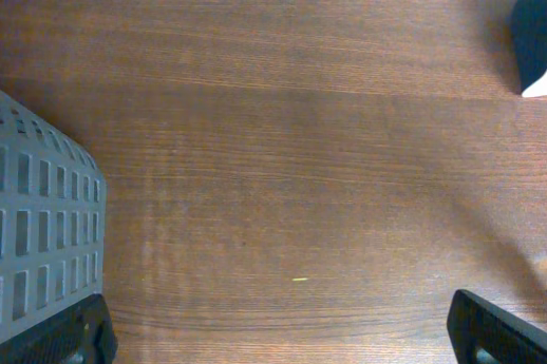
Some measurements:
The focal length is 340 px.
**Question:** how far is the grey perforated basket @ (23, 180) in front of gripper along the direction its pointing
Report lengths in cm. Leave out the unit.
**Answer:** 11.3

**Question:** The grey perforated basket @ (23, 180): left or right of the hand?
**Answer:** left

